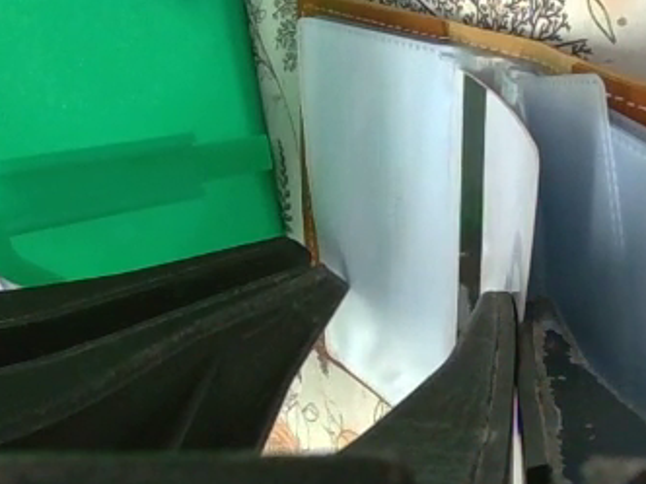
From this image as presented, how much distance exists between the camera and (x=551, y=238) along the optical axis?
14.1 cm

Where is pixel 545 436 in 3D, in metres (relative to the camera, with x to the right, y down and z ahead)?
(0.022, 0.019, 0.081)

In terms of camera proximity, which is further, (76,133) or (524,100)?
(76,133)

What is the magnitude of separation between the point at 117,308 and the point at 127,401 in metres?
0.03

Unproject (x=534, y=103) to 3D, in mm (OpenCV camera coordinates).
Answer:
(35, -23, 137)

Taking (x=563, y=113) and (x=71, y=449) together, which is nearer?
(x=563, y=113)

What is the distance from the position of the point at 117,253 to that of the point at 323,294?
5.7cm

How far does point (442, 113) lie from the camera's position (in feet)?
0.56

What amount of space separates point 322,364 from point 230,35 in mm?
100

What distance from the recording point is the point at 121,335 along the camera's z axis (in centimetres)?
19.5

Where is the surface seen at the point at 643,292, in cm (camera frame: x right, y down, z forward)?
(4.9, 0.8, 12.2)

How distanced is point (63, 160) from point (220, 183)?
43 millimetres

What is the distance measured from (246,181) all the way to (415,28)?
8.7cm

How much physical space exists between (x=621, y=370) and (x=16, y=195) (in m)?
0.15

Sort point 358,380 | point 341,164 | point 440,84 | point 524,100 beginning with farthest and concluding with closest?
point 358,380, point 341,164, point 440,84, point 524,100

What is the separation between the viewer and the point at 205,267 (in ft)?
0.71

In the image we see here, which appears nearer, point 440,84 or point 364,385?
point 440,84

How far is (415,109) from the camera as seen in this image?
178 mm

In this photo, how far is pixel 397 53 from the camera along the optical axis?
0.584ft

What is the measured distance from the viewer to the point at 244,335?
20.4cm

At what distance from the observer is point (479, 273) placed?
163mm

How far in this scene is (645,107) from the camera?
12.1 centimetres

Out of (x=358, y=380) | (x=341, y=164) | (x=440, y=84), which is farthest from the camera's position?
(x=358, y=380)
